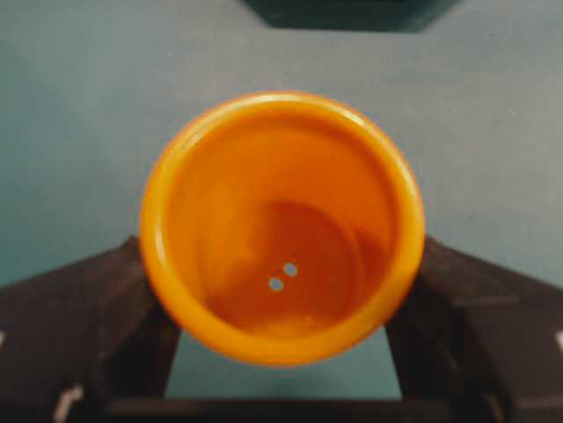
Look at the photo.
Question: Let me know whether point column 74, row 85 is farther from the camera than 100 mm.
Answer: Yes

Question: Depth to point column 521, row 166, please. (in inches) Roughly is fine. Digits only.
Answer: 7

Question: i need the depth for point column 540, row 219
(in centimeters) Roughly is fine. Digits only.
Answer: 18

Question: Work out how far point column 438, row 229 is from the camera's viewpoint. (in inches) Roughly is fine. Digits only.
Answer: 7

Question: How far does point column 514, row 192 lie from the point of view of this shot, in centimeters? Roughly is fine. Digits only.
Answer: 18

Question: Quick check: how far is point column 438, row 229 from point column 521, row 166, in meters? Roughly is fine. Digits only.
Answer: 0.03

